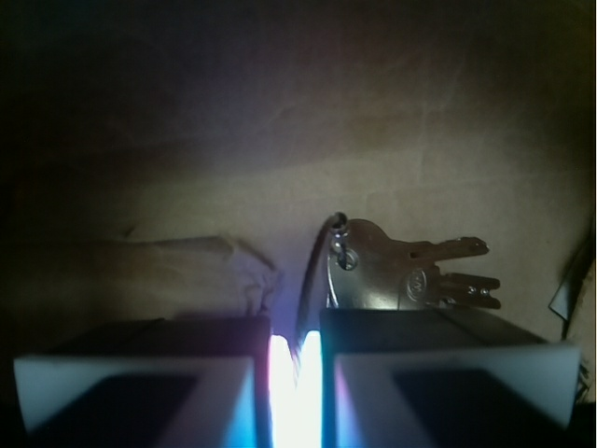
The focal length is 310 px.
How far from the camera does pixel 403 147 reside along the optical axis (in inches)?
3.46

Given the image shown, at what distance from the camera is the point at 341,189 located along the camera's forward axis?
0.286ft

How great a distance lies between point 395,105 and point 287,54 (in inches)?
1.28

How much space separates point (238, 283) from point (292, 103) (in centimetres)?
5.0

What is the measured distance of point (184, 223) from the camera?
82mm

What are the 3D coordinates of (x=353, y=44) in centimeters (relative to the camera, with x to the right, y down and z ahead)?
(1.7, -4.5, 7.4)

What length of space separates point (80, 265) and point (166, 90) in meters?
0.05

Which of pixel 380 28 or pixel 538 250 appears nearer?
pixel 380 28

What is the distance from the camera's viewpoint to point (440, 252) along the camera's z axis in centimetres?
8.6

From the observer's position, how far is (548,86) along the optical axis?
0.09m

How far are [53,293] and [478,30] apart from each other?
134 mm

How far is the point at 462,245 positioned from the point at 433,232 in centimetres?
1.0

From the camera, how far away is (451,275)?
8.4cm

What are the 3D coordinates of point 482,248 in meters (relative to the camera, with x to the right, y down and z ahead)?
(0.060, 0.006, 0.090)

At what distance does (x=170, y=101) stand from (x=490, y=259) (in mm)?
101

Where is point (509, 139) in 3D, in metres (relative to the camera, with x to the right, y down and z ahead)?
(0.070, -0.028, 0.091)

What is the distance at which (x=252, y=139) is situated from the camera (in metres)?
0.08

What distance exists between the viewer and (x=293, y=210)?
0.281ft

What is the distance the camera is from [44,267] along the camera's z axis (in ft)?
0.26
